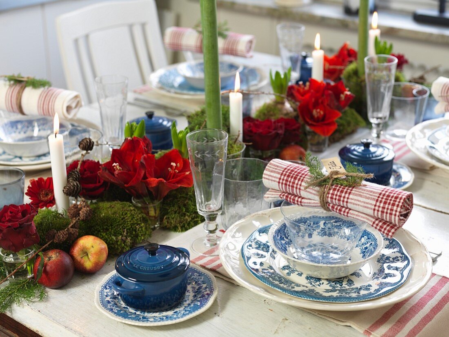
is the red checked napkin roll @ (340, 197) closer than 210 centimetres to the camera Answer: Yes
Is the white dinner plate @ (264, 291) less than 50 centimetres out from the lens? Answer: No
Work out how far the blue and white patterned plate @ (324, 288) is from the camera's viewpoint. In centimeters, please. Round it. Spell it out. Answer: One hundred eighteen centimetres
